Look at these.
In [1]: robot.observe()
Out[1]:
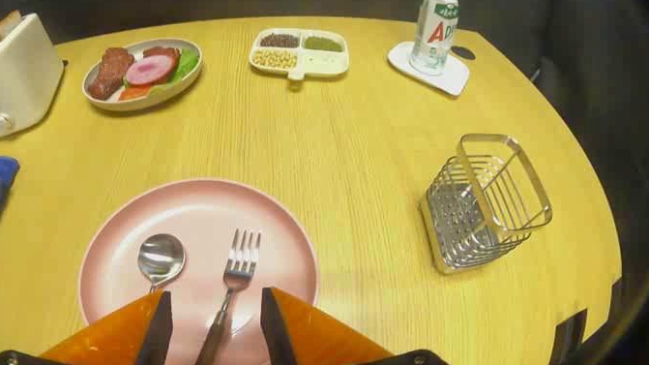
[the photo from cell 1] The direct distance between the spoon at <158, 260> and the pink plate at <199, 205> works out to 0.074 m.
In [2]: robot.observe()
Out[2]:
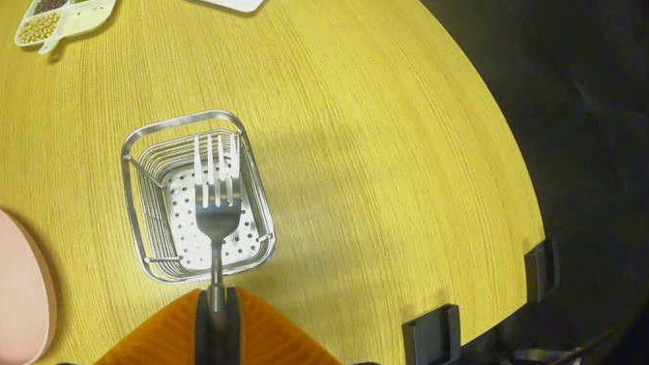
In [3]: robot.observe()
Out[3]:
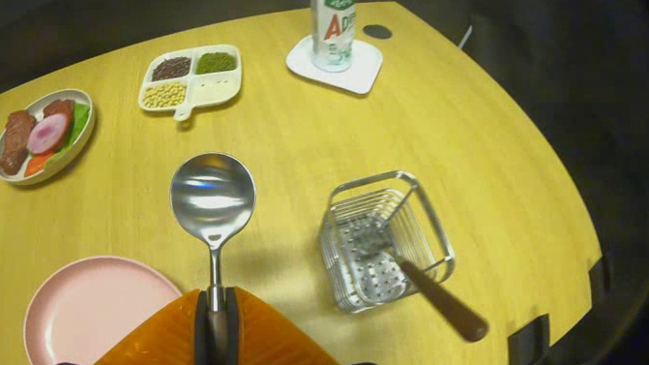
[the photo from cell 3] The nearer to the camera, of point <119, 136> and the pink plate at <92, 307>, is the pink plate at <92, 307>.
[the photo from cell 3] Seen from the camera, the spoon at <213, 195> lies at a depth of 0.153 m.
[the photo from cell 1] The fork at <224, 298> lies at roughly 0.238 m from the camera.
